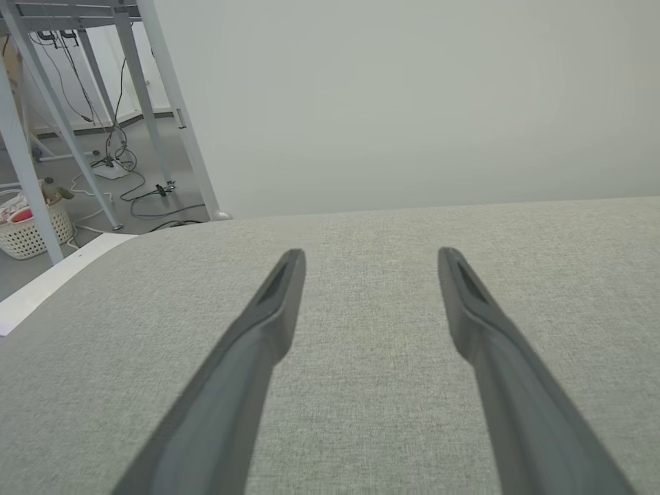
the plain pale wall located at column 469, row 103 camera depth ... 52 cm
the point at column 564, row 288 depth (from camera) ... 25 cm
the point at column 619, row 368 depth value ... 19 cm
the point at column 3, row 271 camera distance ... 125 cm
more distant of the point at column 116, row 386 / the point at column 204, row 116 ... The point at column 204, row 116
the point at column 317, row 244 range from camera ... 36 cm
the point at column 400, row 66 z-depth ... 51 cm
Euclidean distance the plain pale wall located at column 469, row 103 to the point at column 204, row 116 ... 47 cm
